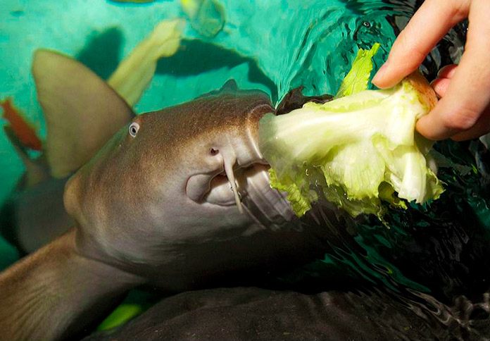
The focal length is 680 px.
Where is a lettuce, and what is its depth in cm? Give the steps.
Pixel: (353, 146)
Endpoints: (269, 163), (428, 140)
Size in pixels = √((428 − 269)² + (163 − 140)²) = 161 px
Physical size ≈ 15.0 cm
Distance = focal length × physical size ÷ size in pixels = 680 × 15.0 ÷ 161 = 63.4 cm
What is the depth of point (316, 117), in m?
0.641
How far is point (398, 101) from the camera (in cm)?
62.1
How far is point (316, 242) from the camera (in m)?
0.850
